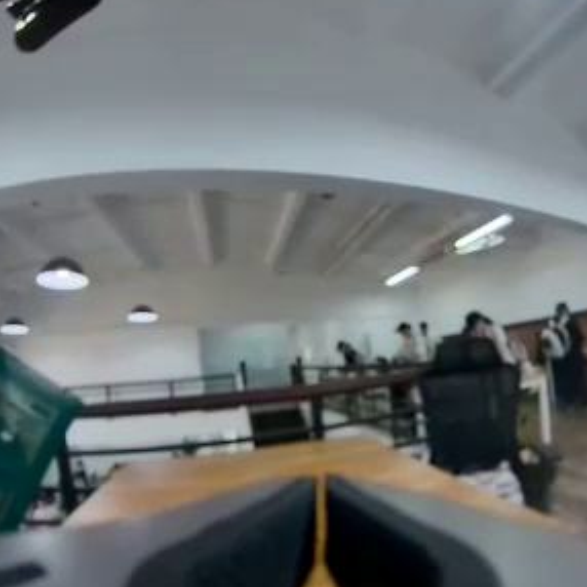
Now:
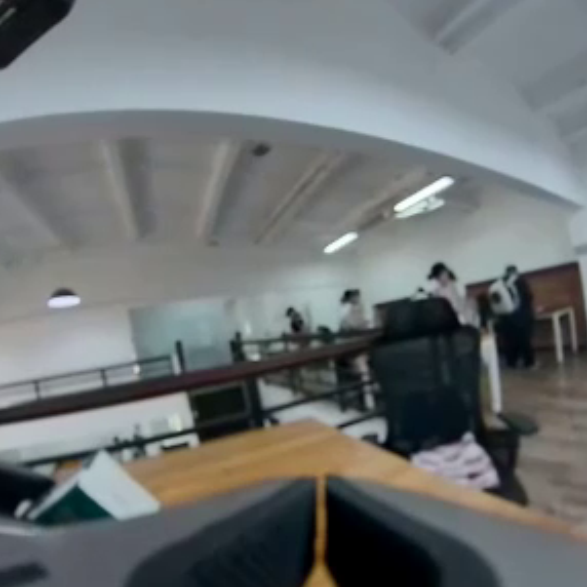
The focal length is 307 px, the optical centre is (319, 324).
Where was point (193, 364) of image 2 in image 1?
[255, 383]
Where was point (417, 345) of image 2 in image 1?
[466, 380]
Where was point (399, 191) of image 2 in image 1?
[459, 228]
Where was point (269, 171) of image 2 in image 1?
[336, 208]
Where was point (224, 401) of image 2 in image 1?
[281, 418]
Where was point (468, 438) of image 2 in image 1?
[504, 466]
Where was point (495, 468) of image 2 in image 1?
[522, 493]
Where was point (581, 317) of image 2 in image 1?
out of view
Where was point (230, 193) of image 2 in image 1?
[299, 227]
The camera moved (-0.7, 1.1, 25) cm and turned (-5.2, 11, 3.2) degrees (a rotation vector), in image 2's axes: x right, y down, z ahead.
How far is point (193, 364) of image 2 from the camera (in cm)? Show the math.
Same point in image 1: (255, 383)
Lens distortion: small
With the camera's turn undone = (255, 383) rotated by (5.2, -11, -3.2) degrees = (194, 362)
Disparity in y = 362 − 364 = -2 px, too small to triangulate
Depth ≈ 601.5 cm
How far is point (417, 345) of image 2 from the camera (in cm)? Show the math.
Same point in image 1: (466, 380)
Lens distortion: too large to triangulate
Depth ≈ 133.2 cm
